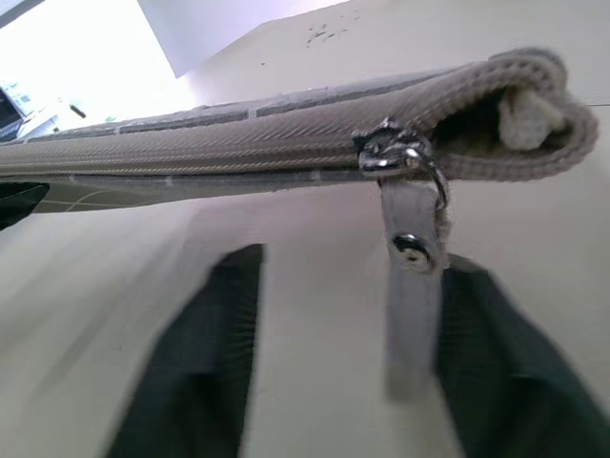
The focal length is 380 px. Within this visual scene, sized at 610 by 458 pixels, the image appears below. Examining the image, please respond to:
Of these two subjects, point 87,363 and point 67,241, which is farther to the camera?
point 67,241

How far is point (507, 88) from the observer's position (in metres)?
0.06

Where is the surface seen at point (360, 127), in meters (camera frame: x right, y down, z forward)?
(0.012, -0.020, 0.074)

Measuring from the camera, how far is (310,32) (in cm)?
51.7

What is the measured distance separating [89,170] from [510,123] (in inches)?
4.32

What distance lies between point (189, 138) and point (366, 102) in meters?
0.04

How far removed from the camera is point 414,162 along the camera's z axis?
0.07 m

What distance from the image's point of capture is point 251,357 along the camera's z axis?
3.02 inches

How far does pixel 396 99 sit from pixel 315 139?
1.8cm

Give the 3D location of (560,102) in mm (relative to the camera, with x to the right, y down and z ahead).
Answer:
(43, -21, 63)

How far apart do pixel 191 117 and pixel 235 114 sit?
15 mm

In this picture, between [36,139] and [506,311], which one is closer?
[506,311]

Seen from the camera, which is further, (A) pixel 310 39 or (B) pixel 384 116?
(A) pixel 310 39

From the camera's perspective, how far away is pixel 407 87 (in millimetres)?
75

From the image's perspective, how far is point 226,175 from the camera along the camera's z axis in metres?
0.09

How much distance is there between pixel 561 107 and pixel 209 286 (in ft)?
0.23

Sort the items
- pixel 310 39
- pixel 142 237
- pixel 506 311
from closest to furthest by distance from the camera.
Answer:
pixel 506 311, pixel 142 237, pixel 310 39

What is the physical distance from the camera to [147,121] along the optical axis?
0.11 meters

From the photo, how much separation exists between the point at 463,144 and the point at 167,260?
19.5 centimetres

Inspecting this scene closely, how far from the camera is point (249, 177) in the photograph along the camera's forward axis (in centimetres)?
8.9

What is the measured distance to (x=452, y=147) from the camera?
7.2 cm

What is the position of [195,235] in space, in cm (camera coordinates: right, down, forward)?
(-6.6, 0.4, 23.6)

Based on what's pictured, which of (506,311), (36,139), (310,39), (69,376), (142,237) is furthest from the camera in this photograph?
(310,39)
